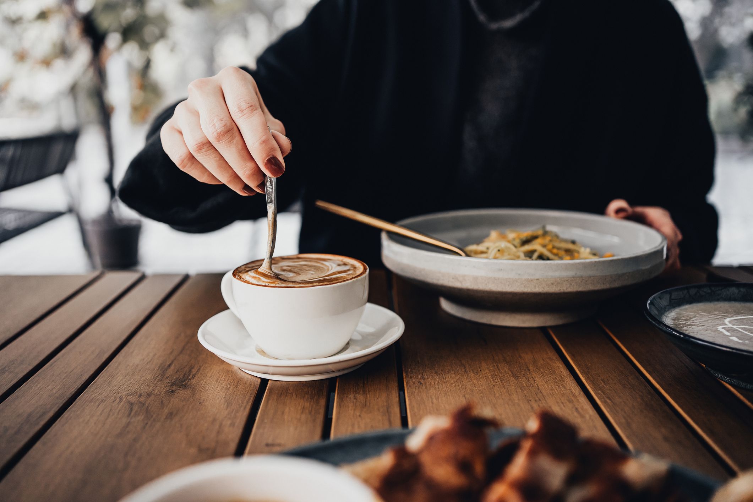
<question>Estimate the actual length of the pasta in bowl near 526,274. Tell me briefly.</question>
<answer>Probably 23.0 cm.</answer>
<question>Which of the white coffee cup near 299,315 and the metal spoon near 388,226 is at the greater distance from the camera? Answer in a sentence.</question>
<answer>It's the metal spoon.</answer>
<question>What is the distance between the camera and the pasta in bowl near 526,274? Answer in a sentence.</question>
<answer>That's 54.9 cm.</answer>
<question>Quick check: width of the white coffee cup near 299,315? Answer in a sentence.</question>
<answer>That'd be about 9.3 cm.</answer>
